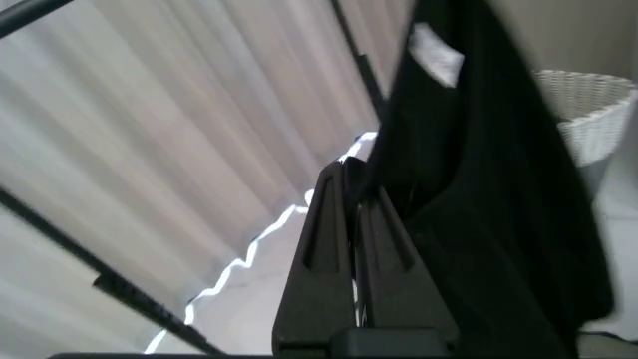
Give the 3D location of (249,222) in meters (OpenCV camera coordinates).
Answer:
(-0.323, 0.193, 1.558)

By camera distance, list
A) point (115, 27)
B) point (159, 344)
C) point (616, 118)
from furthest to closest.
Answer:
point (159, 344) → point (115, 27) → point (616, 118)

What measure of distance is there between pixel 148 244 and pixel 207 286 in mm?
384

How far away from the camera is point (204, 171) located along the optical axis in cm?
130.8

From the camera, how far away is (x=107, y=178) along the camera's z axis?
1086 mm

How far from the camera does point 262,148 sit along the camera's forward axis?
1.43 metres

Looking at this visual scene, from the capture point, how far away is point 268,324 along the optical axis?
1.26 meters

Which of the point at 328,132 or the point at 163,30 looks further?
the point at 328,132

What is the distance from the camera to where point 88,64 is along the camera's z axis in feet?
3.11

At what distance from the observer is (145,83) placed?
3.472ft

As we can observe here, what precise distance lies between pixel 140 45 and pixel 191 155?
0.41 m

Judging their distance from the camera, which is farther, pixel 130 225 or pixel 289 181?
pixel 289 181

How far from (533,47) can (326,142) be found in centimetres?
100.6

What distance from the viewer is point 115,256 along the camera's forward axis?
1.21m

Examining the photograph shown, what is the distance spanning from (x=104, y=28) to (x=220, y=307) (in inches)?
44.76

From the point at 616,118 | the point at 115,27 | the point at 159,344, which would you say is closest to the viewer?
the point at 616,118

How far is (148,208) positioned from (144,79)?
475 millimetres

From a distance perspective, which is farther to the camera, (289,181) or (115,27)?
(289,181)

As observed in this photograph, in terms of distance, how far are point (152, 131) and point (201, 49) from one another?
1.091 ft

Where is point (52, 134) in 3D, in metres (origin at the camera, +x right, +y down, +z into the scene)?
(-0.780, -0.142, 0.952)

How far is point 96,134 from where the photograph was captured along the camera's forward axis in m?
1.02

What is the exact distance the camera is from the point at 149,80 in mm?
1063

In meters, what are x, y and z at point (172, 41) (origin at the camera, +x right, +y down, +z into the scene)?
(-0.478, -0.467, 1.073)
